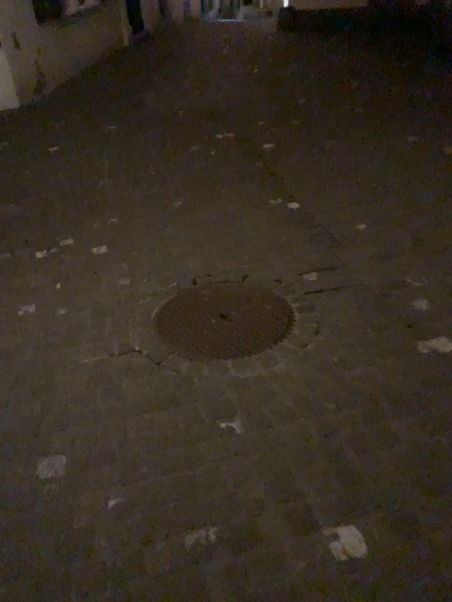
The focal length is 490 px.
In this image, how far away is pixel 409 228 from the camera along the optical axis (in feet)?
10.7

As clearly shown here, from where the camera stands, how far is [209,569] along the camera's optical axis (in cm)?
137

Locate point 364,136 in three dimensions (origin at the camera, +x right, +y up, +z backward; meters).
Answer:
(1.39, 1.57, -4.91)

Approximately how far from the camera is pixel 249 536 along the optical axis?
145 cm

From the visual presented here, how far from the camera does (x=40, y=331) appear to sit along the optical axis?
2.52m

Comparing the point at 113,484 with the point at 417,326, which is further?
the point at 417,326

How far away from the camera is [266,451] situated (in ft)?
5.69

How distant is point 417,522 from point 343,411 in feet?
1.62

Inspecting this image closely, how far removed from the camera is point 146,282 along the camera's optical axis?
291cm

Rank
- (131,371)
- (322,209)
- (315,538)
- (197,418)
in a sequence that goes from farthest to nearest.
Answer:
(322,209), (131,371), (197,418), (315,538)

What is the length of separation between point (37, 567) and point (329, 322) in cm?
159

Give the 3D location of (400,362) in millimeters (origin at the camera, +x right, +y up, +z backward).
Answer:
(752, -291, -2125)

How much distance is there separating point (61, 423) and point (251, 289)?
128 cm

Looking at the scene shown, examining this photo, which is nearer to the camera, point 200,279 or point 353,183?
point 200,279

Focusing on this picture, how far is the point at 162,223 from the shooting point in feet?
11.9

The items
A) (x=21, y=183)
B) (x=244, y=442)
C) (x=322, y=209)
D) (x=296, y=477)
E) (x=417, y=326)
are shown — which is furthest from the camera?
(x=21, y=183)

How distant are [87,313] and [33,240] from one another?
1.24 m

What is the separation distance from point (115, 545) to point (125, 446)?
385 mm

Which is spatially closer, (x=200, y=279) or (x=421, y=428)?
(x=421, y=428)

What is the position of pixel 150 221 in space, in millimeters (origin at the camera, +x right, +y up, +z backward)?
(-553, 547, -3682)

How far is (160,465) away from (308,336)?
968 millimetres

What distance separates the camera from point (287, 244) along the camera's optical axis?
3230 mm

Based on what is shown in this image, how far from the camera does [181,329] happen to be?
96.2 inches
